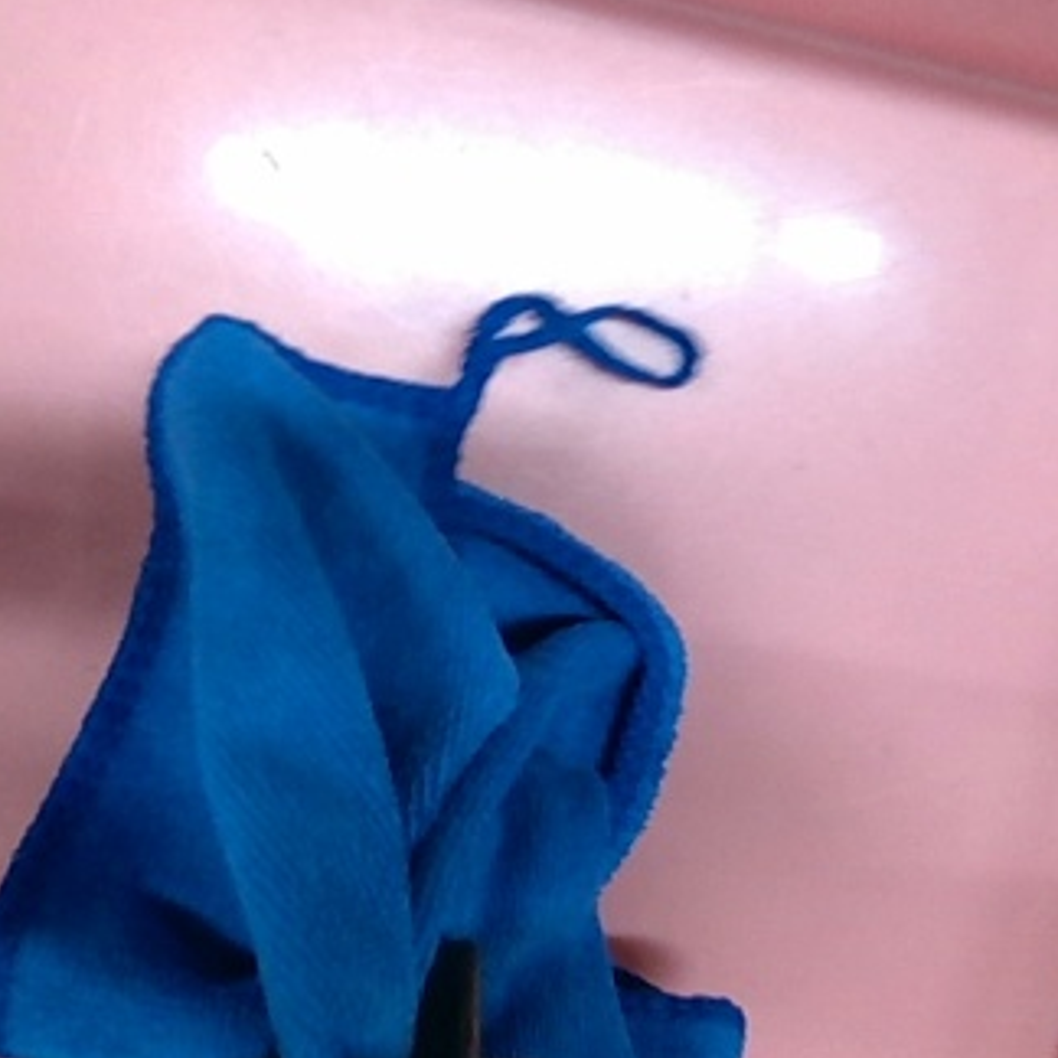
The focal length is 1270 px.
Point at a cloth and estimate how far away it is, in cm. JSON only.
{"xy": [337, 808], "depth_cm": 13.5}
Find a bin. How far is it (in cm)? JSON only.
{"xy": [1040, 115], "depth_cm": 20.6}
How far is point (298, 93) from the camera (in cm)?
19.9
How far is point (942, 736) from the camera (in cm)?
22.9
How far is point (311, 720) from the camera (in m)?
0.140
